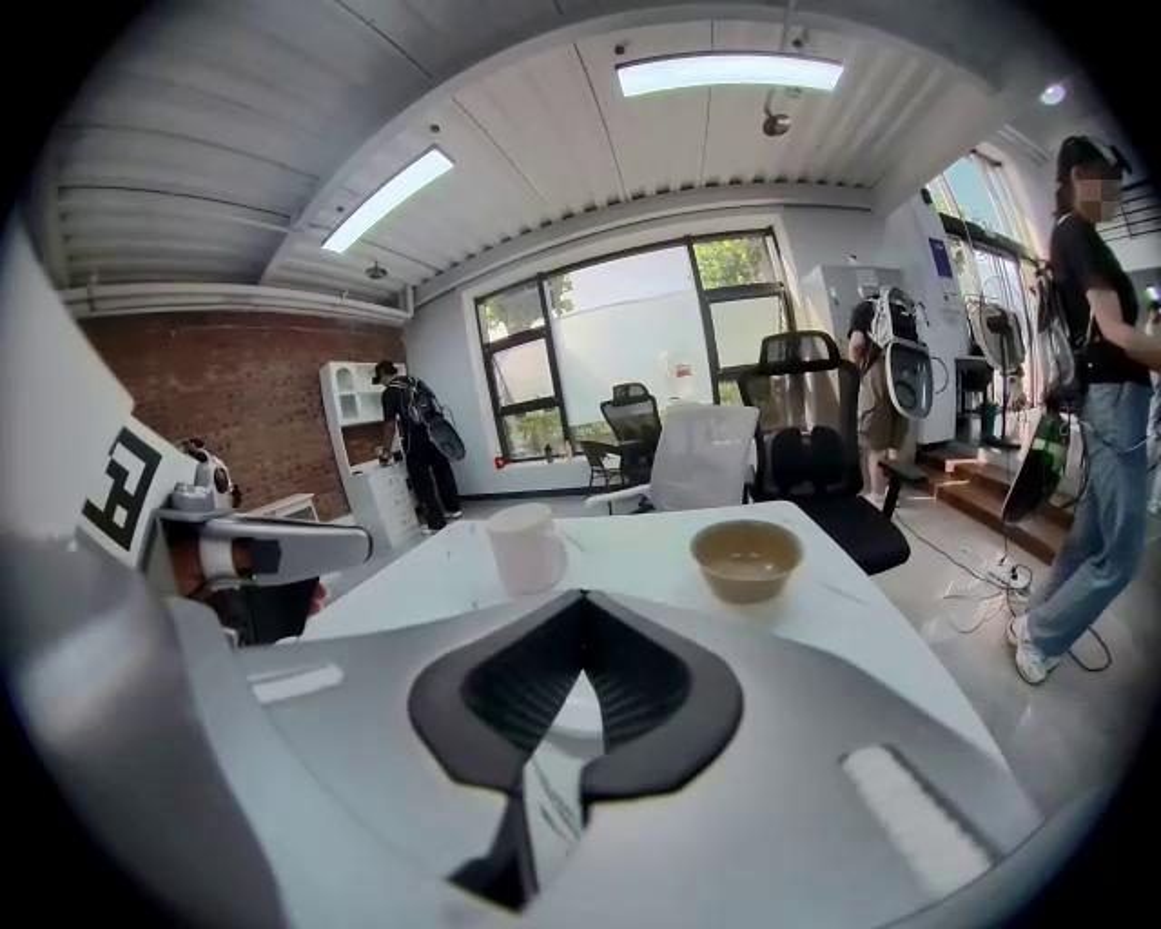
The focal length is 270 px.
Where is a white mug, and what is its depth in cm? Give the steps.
Position in the image: (528, 547)
Opposite edges: (495, 560), (559, 538)
Apparent size = √((559 − 495)² + (560 − 538)²) = 68 px
Physical size ≈ 8.1 cm
Distance from the camera = focal length × physical size / apparent size = 270 × 8.1 / 68 = 32.2 cm
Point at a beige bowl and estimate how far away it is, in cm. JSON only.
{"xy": [744, 561], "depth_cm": 28.6}
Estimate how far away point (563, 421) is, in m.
3.12
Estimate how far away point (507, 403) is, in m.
3.32
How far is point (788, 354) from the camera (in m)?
0.95
